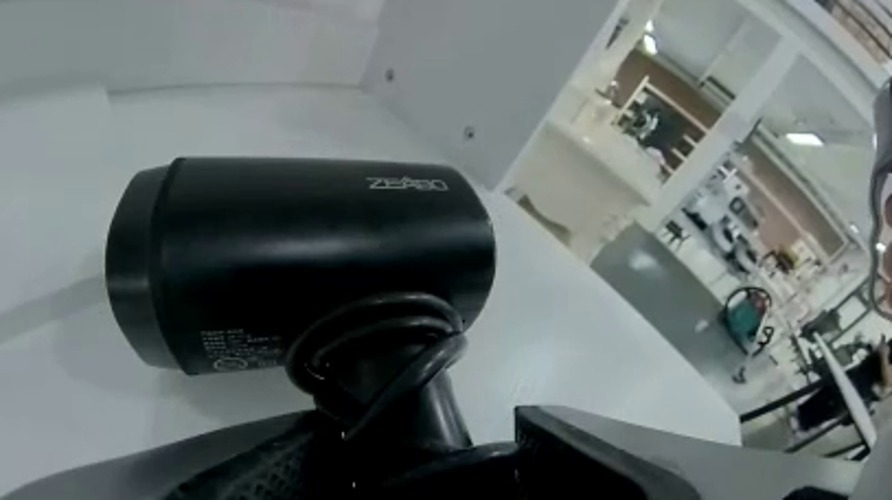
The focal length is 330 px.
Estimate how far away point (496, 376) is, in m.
0.19
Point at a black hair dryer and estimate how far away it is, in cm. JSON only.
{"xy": [307, 266], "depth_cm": 9.8}
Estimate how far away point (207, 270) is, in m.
0.09
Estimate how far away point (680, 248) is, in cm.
317.2
